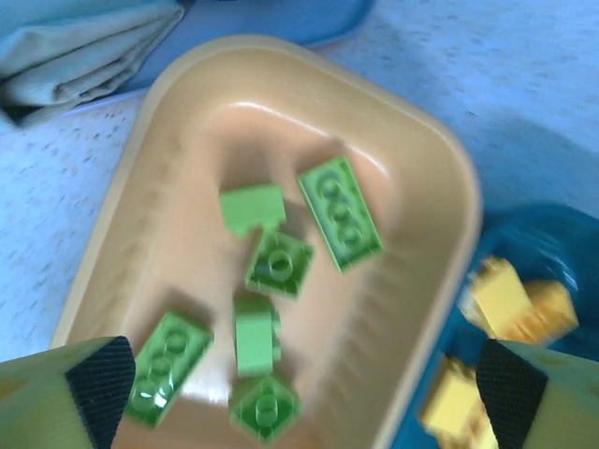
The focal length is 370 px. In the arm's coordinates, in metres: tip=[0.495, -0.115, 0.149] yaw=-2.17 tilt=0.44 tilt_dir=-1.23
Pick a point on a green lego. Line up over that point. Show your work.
Green lego: at (333, 196)
Going straight down, the gripper lands at: (251, 263)
Offset right in the picture ≈ 0.051 m
Offset up in the picture ≈ 0.036 m
Picture right, in the arm's axes = (cos(yaw), sin(yaw)) = (cos(-2.17), sin(-2.17)) = (-0.564, -0.826)
Picture up, in the arm's axes = (-sin(yaw), cos(yaw)) = (0.826, -0.564)
Move = offset right × picture right + offset up × picture up = 0.051 × (-0.564, -0.826) + 0.036 × (0.826, -0.564) = (0.001, -0.062) m
Goal = tip + move = (0.495, -0.115) + (0.001, -0.062) = (0.496, -0.177) m
Distance to move = √(0.001² + (-0.062)²) = 0.062 m
Lined up already (within 0.02 m)? 0.062 ≥ 0.02, so no
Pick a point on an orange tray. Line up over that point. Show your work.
Orange tray: at (248, 109)
Going straight down, the gripper lands at: (251, 263)
Offset right in the picture ≈ 0.002 m
Offset up in the picture ≈ 0.085 m
Picture right, in the arm's axes = (cos(yaw), sin(yaw)) = (cos(-2.17), sin(-2.17)) = (-0.564, -0.826)
Picture up, in the arm's axes = (-sin(yaw), cos(yaw)) = (0.826, -0.564)
Move = offset right × picture right + offset up × picture up = 0.002 × (-0.564, -0.826) + 0.085 × (0.826, -0.564) = (0.069, -0.050) m
Goal = tip + move = (0.495, -0.115) + (0.069, -0.050) = (0.564, -0.165) m
Distance to move = √(0.069² + (-0.050)²) = 0.085 m
Lined up already (within 0.02 m)? 0.085 ≥ 0.02, so no
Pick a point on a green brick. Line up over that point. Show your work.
Green brick: at (248, 208)
Going straight down, the gripper lands at: (251, 263)
Offset right in the picture ≈ -0.002 m
Offset up in the picture ≈ 0.031 m
Picture right, in the arm's axes = (cos(yaw), sin(yaw)) = (cos(-2.17), sin(-2.17)) = (-0.564, -0.826)
Picture up, in the arm's axes = (-sin(yaw), cos(yaw)) = (0.826, -0.564)
Move = offset right × picture right + offset up × picture up = -0.002 × (-0.564, -0.826) + 0.031 × (0.826, -0.564) = (0.027, -0.016) m
Goal = tip + move = (0.495, -0.115) + (0.027, -0.016) = (0.522, -0.131) m
Distance to move = √(0.027² + (-0.016)²) = 0.031 m
Lined up already (within 0.02 m)? 0.031 ≥ 0.02, so no
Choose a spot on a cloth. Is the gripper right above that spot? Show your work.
Cloth: at (67, 50)
Going straight down, the gripper lands at: (251, 263)
Offset right in the picture ≈ -0.079 m
Offset up in the picture ≈ 0.102 m
Picture right, in the arm's axes = (cos(yaw), sin(yaw)) = (cos(-2.17), sin(-2.17)) = (-0.564, -0.826)
Picture up, in the arm's axes = (-sin(yaw), cos(yaw)) = (0.826, -0.564)
Move = offset right × picture right + offset up × picture up = -0.079 × (-0.564, -0.826) + 0.102 × (0.826, -0.564) = (0.129, 0.008) m
Goal = tip + move = (0.495, -0.115) + (0.129, 0.008) = (0.624, -0.107) m
Distance to move = √(0.129² + 0.008²) = 0.129 m
Lined up (within 0.02 m)? 0.129 ≥ 0.02, so no
